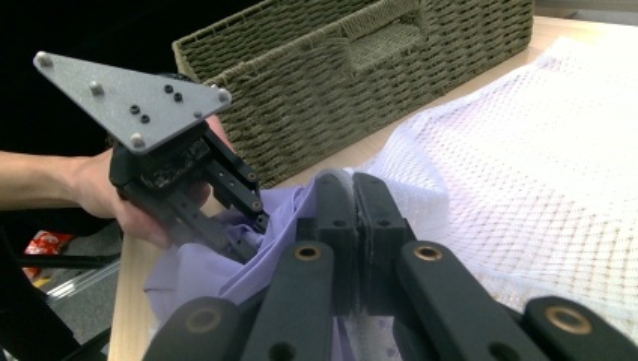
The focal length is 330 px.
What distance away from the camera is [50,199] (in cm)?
27.2

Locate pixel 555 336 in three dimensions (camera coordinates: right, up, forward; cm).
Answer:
(3.7, -2.4, 5.0)

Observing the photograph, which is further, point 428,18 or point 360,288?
point 428,18

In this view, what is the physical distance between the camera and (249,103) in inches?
11.60

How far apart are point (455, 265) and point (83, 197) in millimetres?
274

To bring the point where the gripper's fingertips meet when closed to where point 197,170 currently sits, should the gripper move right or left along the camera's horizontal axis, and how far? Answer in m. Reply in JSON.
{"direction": "left", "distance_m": 0.091}

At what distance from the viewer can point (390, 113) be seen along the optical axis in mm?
353

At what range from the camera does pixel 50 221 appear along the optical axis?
48.90 inches

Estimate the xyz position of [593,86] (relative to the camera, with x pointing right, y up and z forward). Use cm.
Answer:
(25.2, 8.6, 29.6)

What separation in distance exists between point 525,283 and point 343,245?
0.168 metres

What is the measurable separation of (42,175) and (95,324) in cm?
127.2

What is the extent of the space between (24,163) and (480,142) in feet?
1.280

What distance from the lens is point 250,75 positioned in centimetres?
28.4

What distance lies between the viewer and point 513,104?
1.028 feet

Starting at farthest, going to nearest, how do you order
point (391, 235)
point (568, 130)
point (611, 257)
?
point (568, 130) → point (611, 257) → point (391, 235)

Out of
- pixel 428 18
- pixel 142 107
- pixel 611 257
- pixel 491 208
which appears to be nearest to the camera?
pixel 142 107

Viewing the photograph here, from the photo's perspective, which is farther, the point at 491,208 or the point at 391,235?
the point at 491,208

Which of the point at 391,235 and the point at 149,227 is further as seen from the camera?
the point at 149,227

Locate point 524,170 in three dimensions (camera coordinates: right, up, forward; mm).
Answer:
(160, 8, 251)

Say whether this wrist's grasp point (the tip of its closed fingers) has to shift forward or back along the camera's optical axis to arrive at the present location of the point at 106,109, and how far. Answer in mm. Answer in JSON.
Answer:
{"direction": "forward", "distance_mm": 46}

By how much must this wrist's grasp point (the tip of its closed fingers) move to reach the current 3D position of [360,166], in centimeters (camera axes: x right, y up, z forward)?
(3.3, 2.3, 20.6)

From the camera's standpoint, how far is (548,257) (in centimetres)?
19.8

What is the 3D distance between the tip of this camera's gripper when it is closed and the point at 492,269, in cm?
14.4

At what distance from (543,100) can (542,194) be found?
12.5 cm

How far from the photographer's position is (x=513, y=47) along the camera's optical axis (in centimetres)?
37.5

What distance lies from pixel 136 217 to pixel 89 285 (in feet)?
4.969

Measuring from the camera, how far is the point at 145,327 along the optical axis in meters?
0.254
